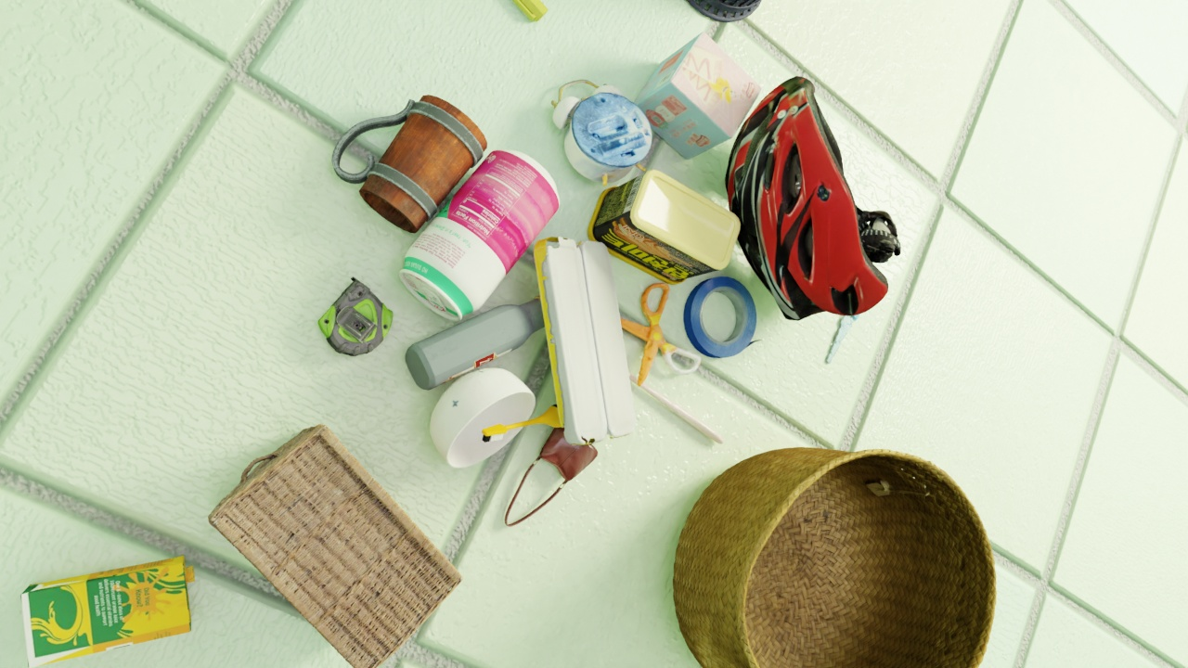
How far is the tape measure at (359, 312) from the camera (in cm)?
80.6
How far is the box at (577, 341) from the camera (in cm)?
86.6
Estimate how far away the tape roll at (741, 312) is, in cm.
98.8
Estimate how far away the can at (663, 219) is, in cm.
91.6
